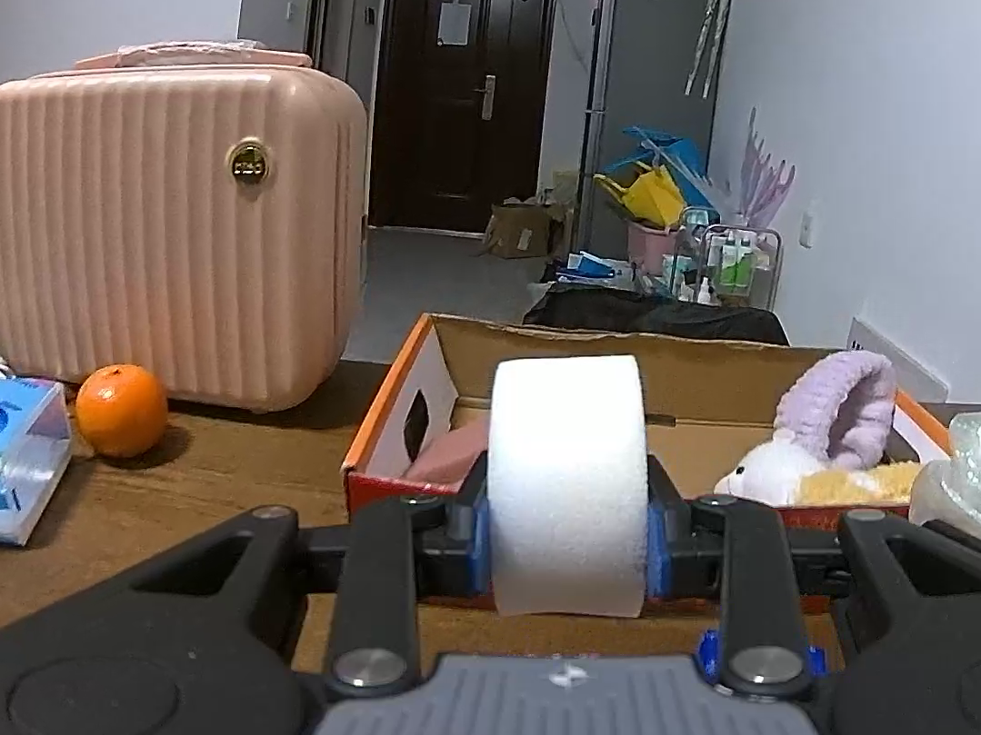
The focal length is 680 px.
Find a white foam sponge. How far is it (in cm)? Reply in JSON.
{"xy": [566, 422], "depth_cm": 12.6}
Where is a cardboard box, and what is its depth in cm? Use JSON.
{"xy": [713, 398], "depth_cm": 51.2}
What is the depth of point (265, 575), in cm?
7.5
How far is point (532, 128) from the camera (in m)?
4.665
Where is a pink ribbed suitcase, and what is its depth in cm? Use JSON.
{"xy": [173, 196], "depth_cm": 38.0}
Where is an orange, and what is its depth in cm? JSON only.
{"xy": [122, 410], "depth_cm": 34.6}
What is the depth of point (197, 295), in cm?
40.0
